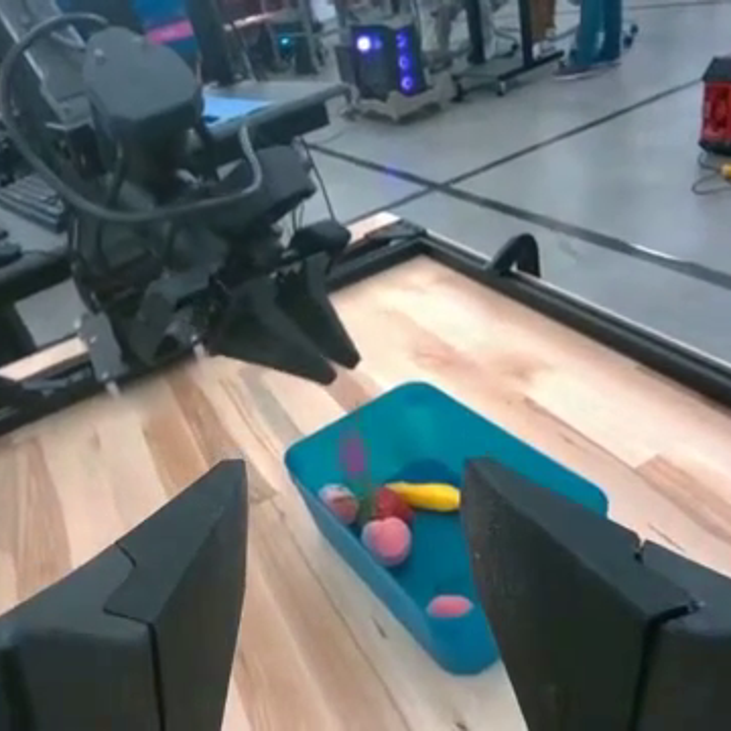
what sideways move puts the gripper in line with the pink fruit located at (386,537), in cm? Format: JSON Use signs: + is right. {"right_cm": 5.1}
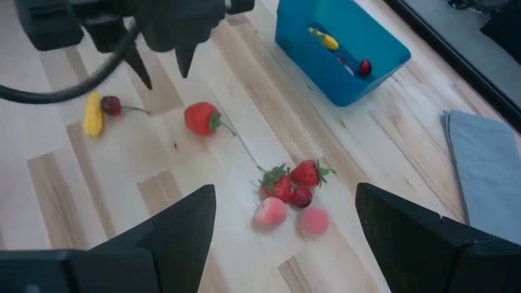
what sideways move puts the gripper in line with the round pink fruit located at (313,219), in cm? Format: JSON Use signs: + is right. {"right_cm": 4.7}
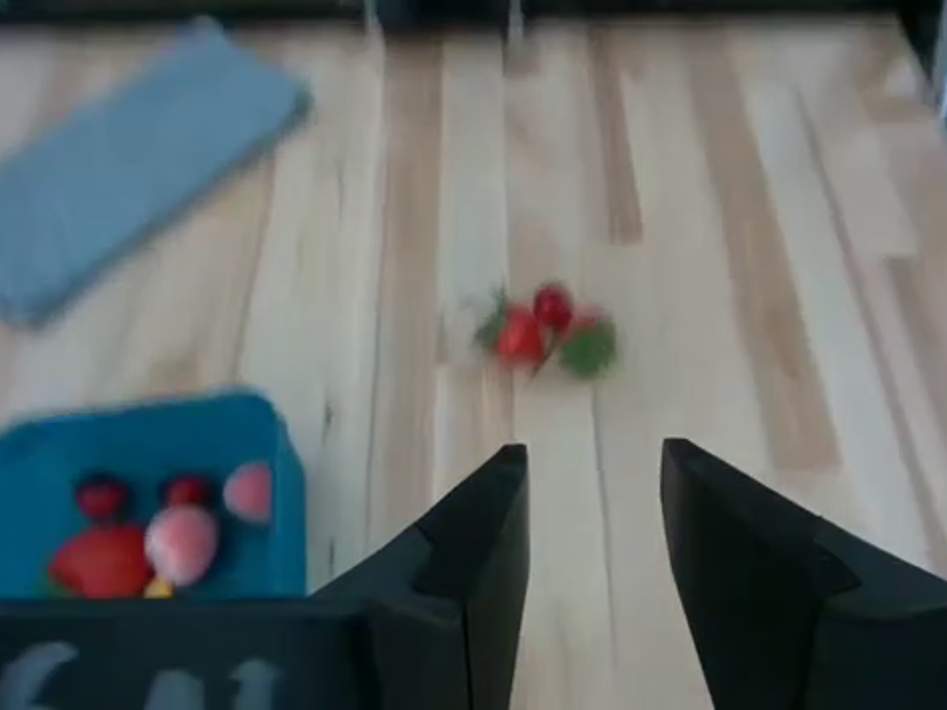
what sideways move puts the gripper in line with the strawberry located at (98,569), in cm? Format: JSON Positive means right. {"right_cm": -20.6}
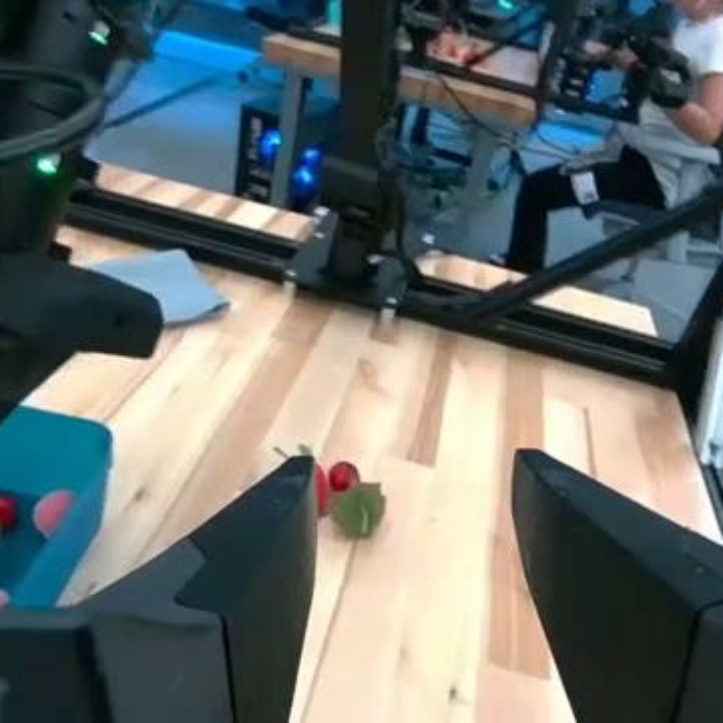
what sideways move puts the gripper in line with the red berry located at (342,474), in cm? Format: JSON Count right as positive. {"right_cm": -1.8}
